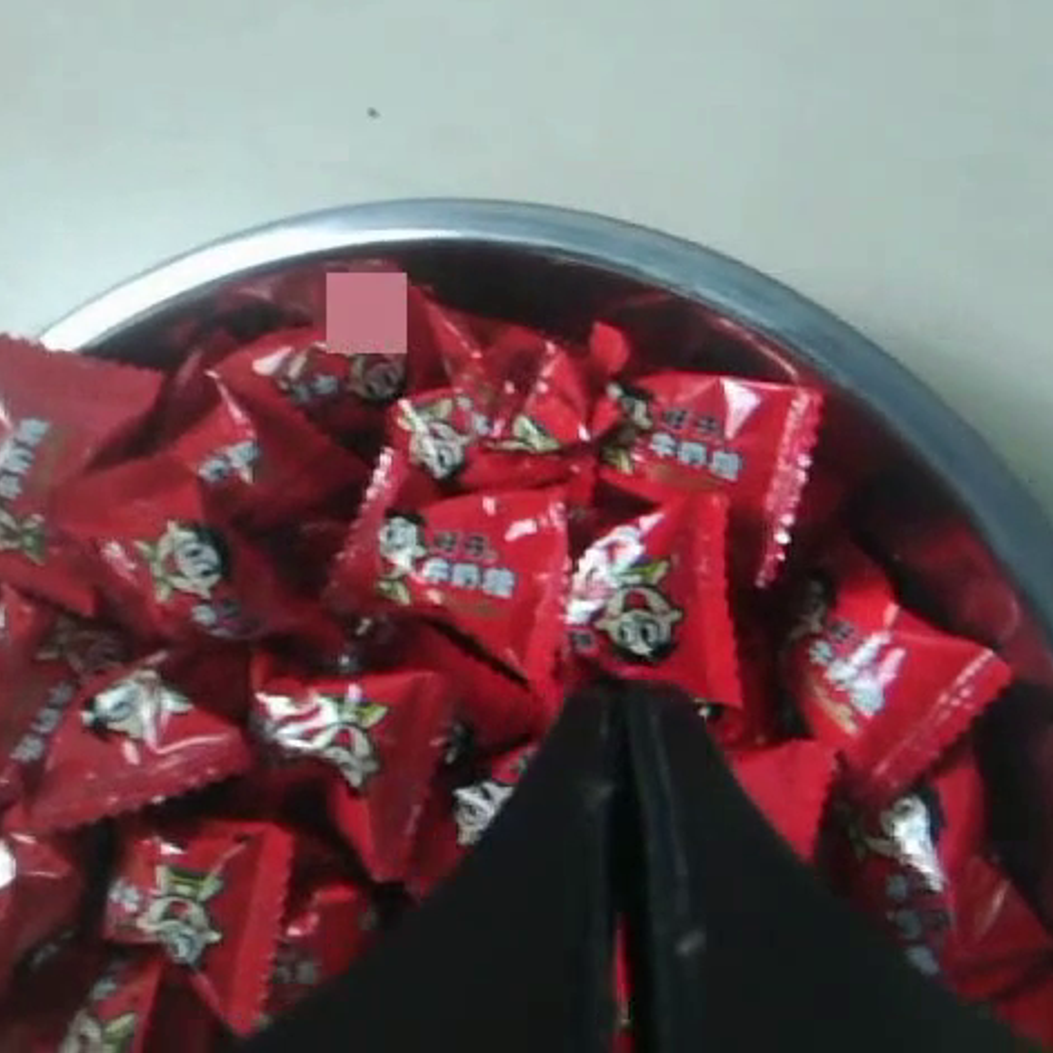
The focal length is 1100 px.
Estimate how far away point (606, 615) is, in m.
0.162
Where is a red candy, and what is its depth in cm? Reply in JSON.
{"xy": [890, 687], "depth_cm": 15.8}
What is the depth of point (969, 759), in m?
0.159
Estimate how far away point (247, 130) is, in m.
0.238
